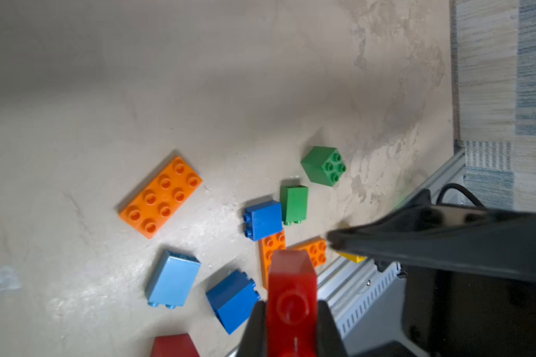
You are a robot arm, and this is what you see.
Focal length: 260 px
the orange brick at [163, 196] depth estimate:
22.0 cm
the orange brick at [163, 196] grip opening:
3.0 cm
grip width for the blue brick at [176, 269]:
3.4 cm
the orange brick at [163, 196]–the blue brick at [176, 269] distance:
6.0 cm
